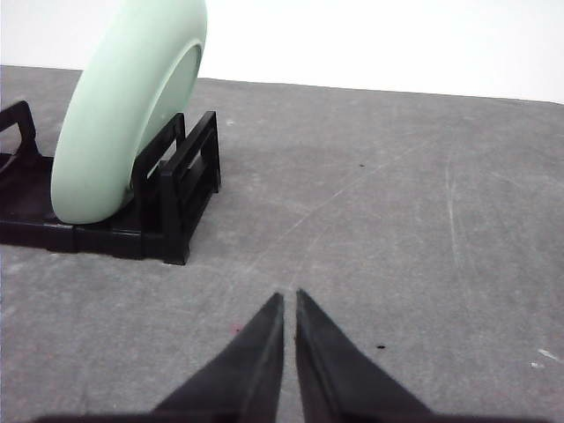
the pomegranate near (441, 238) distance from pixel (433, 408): not in the image
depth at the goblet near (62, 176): goblet not visible
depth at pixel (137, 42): 8.4 inches
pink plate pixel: not in view
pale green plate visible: yes
